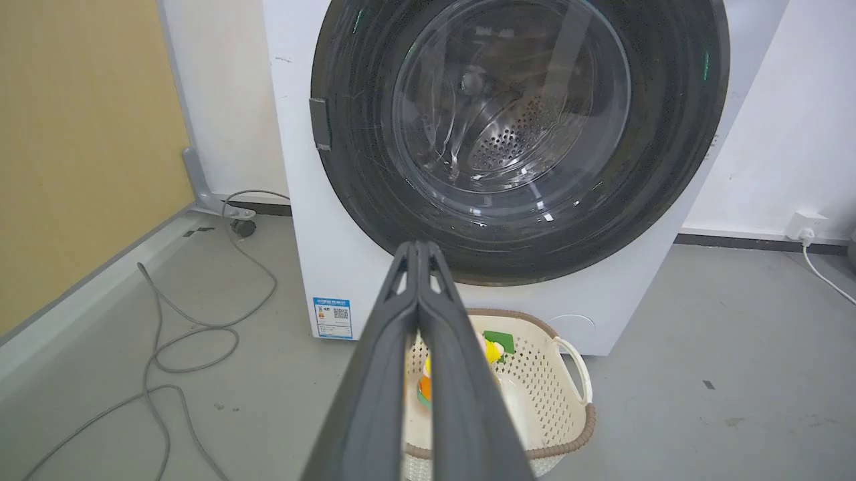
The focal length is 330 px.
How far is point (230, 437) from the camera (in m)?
0.54
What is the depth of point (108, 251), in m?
0.78
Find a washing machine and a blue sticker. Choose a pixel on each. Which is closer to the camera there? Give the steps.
Washing machine: pixel (503, 125), depth ~ 48.7 cm
Blue sticker: pixel (331, 308), depth ~ 62.9 cm
Comparison: 48.7 < 62.9
Closer to the camera: washing machine
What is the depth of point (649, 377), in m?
0.67
